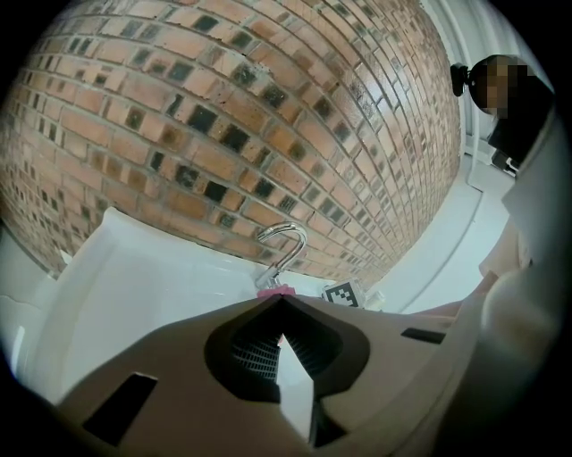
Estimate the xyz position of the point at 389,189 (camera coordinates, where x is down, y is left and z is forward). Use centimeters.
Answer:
(-15.1, -44.6, 47.2)

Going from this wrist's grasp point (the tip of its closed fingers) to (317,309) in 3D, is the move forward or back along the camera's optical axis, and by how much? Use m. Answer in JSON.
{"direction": "back", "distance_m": 0.035}

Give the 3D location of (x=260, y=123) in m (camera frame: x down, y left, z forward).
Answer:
(-0.213, 0.048, 0.239)

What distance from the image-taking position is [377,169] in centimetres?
39.6

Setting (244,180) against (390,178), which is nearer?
(244,180)

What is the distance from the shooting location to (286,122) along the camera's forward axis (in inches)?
9.92

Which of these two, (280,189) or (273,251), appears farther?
(273,251)

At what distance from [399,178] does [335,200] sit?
356 millimetres

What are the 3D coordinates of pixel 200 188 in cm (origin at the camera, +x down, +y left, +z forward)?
(-8.4, 19.0, 27.5)

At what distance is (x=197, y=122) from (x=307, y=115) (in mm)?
235

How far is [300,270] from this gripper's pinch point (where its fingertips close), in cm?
49.4

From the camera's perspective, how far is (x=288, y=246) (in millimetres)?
465

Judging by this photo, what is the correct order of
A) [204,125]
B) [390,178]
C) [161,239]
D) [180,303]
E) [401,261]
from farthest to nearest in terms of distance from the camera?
[401,261]
[390,178]
[161,239]
[180,303]
[204,125]

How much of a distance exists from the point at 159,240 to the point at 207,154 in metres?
0.255

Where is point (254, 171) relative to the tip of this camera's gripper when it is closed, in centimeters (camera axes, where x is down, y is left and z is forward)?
(-17.7, 7.5, 18.4)

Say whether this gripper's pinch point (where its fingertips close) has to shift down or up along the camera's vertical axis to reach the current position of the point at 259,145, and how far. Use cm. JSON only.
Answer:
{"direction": "up", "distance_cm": 22.8}

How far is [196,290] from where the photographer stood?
11.57 inches

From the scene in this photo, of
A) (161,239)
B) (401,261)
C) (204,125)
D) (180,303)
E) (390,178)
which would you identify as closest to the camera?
(204,125)

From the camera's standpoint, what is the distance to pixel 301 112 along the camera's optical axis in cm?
24.6

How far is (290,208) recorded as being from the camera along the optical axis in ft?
1.245

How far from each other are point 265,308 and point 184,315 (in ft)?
1.018

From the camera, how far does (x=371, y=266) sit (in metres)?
0.862

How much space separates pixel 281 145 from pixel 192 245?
0.353 metres

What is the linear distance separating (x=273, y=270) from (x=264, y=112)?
0.411 metres

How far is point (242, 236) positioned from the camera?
38.4 cm

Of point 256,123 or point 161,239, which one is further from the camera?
point 161,239

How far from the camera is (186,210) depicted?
0.288m
